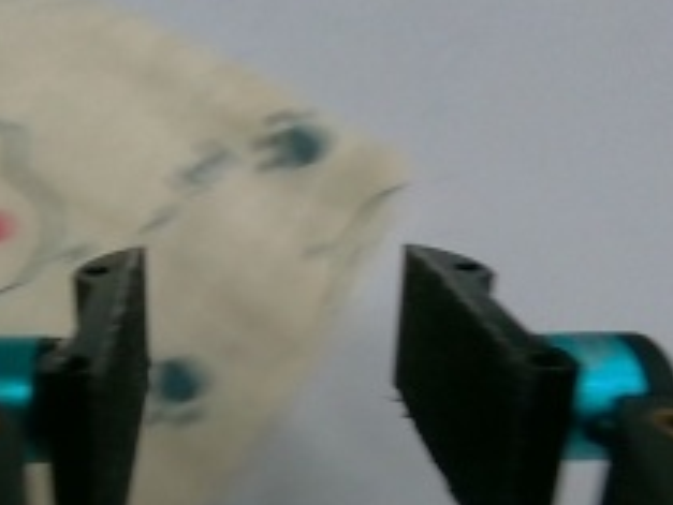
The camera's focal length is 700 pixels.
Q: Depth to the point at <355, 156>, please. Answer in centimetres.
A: 17 centimetres.
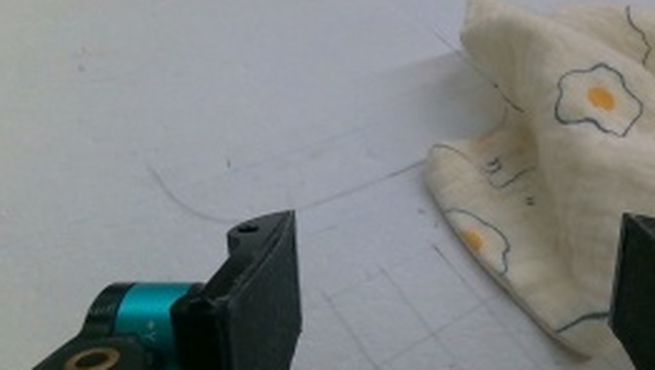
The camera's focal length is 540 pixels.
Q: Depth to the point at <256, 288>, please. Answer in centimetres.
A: 8 centimetres.
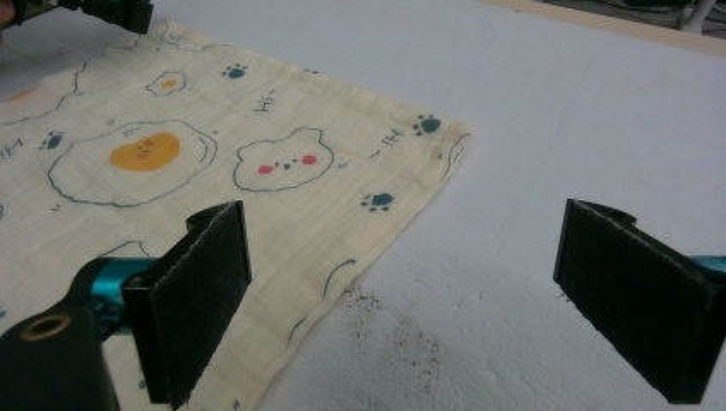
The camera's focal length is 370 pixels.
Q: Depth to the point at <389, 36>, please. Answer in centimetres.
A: 29 centimetres.
